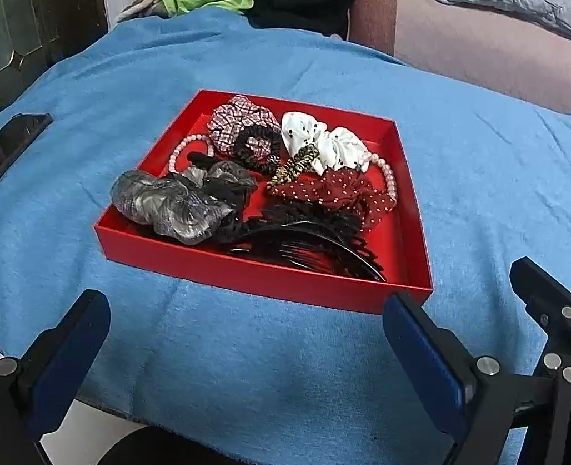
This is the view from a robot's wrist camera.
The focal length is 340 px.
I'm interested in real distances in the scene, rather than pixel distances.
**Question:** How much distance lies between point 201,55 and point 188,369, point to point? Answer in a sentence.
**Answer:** A straight line from point 201,55 to point 188,369 would be 519 mm long.

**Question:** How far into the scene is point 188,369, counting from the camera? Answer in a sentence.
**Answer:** The camera's distance to point 188,369 comes out to 196 mm.

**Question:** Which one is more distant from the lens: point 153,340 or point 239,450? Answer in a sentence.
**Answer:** When point 153,340 and point 239,450 are compared by camera distance, the farther is point 153,340.

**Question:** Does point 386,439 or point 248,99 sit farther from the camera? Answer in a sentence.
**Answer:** Measured from the camera, the farther of point 386,439 and point 248,99 is point 248,99.

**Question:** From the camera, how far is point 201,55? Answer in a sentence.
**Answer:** Point 201,55 has a depth from the camera of 524 mm.

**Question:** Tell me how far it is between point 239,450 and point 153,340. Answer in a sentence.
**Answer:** The estimated distance from point 153,340 to point 239,450 is 90 mm.

